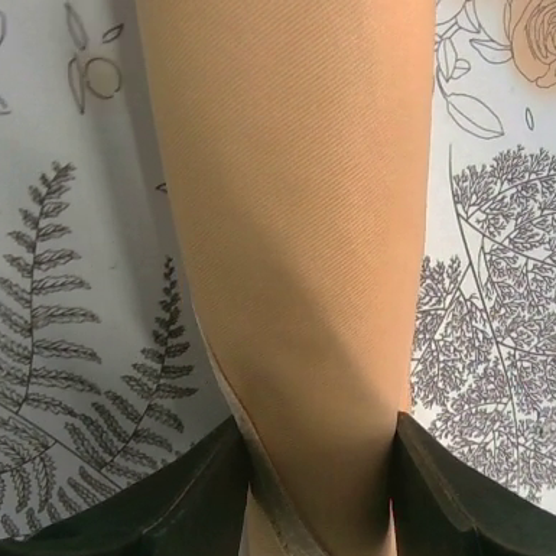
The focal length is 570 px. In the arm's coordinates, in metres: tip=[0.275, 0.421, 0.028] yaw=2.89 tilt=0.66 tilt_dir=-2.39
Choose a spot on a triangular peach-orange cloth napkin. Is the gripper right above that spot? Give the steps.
Triangular peach-orange cloth napkin: at (290, 104)
Where the gripper would land: (317, 425)
Error right in the picture ≈ -0.014 m
Error up in the picture ≈ 0.076 m
Picture right, in the arm's axes = (cos(yaw), sin(yaw)) = (cos(2.89), sin(2.89)) = (-0.969, 0.249)
Picture up, in the arm's axes = (-sin(yaw), cos(yaw)) = (-0.249, -0.969)
Move = error right * picture right + error up * picture up = -0.014 * (-0.969, 0.249) + 0.076 * (-0.249, -0.969) = (-0.005, -0.077) m
New position = tip + move = (0.275, 0.421) + (-0.005, -0.077) = (0.270, 0.344) m
Length of the move = sqrt((-0.005)^2 + (-0.077)^2) = 0.077 m
Lined up (within 0.02 m)? 0.077 >= 0.02, so no
